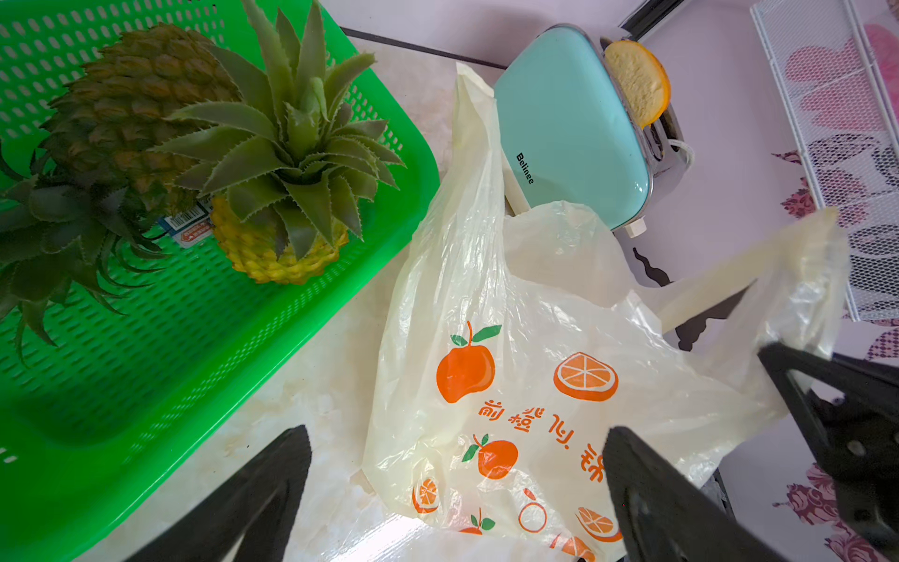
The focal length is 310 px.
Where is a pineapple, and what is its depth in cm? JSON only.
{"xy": [157, 71], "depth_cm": 20.8}
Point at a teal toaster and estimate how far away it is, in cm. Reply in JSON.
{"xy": [578, 151], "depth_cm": 38.8}
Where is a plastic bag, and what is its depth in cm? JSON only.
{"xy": [526, 352], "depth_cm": 24.5}
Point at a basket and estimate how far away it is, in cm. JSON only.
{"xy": [114, 404], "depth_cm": 22.6}
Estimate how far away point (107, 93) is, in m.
0.192
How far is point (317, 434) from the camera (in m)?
0.291
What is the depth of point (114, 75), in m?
0.198
